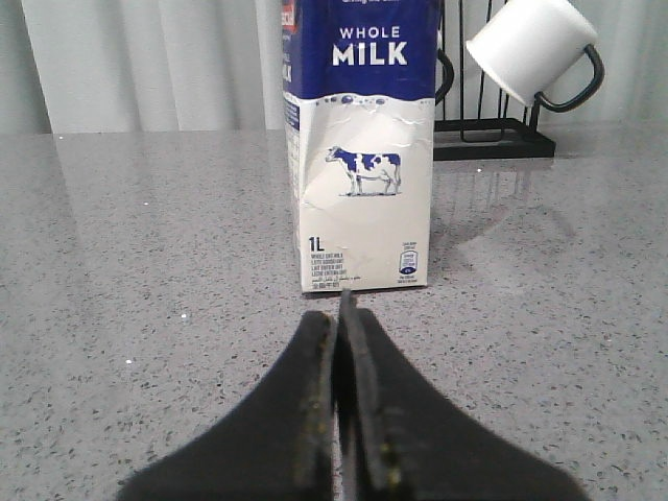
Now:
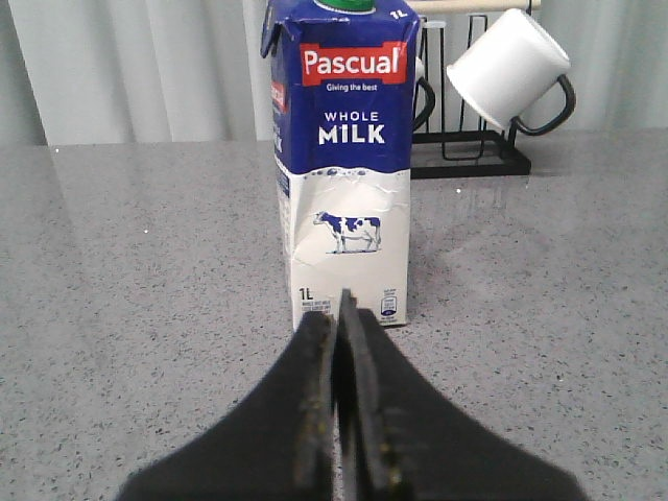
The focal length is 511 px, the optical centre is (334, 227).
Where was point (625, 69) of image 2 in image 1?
[650, 58]
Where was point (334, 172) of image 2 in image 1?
[349, 100]
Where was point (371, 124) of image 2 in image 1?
[391, 42]
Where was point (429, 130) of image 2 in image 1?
[446, 117]
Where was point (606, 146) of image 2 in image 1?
[633, 134]
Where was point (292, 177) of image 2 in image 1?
[302, 104]
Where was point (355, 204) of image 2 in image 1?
[372, 137]
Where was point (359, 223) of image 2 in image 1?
[377, 161]
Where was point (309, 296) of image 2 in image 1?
[320, 247]
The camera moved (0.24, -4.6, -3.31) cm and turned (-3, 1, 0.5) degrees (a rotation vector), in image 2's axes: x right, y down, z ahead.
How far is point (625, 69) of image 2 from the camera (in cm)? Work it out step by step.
Match in image 1: (650, 58)
Lens distortion: small
With the camera's turn undone = (650, 58) rotated by (3, -1, -0.5) degrees = (642, 27)
Disparity in y = 27 - 69 = -42 px
Pixels from centre = 27 - 227 = -200 px
Depth = (focal length · move down - pixels from centre · move ahead) / disparity = (511 · (-4.6) - (-200) · (-3.31)) / (-42) = (-2350.6 - 662) / (-42) = -3012.6 / (-42) = 71.7 cm
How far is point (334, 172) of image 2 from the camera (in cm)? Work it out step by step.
Match in image 1: (349, 100)
Lens distortion: small
With the camera's turn undone = (349, 100) rotated by (3, -1, -0.5) degrees = (339, 71)
Disparity in y = 71 - 172 = -101 px
Pixels from centre = 71 - 227 = -156 px
Depth = (focal length · move down - pixels from centre · move ahead) / disparity = (511 · (-4.6) - (-156) · (-3.31)) / (-101) = (-2350.6 - 516.36) / (-101) = -2866.96 / (-101) = 28.4 cm
